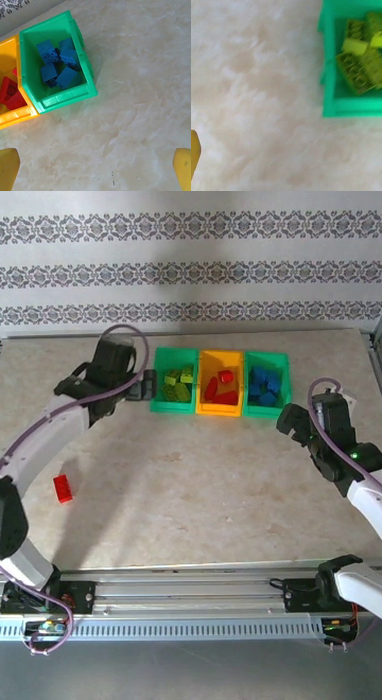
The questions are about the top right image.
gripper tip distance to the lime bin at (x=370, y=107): 19.4cm
